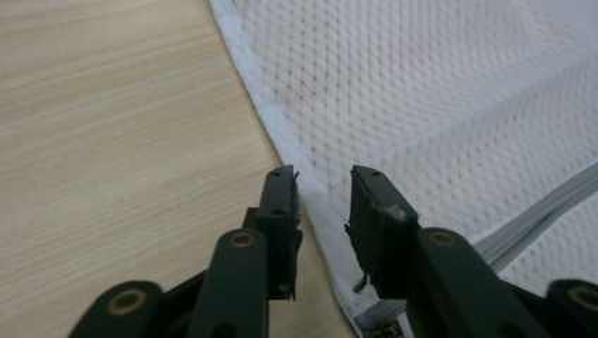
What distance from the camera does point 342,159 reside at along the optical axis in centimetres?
15.7

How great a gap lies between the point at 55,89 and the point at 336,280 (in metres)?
0.154

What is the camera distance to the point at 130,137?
0.463ft

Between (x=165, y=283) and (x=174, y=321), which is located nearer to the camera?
(x=174, y=321)

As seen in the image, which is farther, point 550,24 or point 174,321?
point 550,24

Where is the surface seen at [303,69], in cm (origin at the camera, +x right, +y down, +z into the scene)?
(0.3, -5.5, 16.9)

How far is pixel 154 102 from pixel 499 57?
0.225 meters

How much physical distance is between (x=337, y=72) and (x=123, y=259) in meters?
0.140

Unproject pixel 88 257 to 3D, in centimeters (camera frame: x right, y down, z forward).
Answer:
(-8.5, 3.5, 12.2)

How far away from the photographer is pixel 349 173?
6.09 inches

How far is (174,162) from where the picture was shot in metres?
0.141

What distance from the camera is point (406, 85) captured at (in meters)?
0.185

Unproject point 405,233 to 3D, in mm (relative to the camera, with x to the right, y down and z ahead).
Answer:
(26, 16, 76)

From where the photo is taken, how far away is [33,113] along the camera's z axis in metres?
0.136

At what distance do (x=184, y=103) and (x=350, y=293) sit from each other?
0.383ft

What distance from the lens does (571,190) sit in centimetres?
18.1

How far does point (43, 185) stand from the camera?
0.127 meters

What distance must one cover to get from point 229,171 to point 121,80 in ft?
0.229

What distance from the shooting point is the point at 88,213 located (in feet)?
0.417

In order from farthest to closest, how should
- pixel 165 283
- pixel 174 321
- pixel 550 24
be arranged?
pixel 550 24 > pixel 165 283 > pixel 174 321

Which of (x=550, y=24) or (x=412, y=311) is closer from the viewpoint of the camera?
(x=412, y=311)

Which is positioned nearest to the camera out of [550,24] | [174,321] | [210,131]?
[174,321]
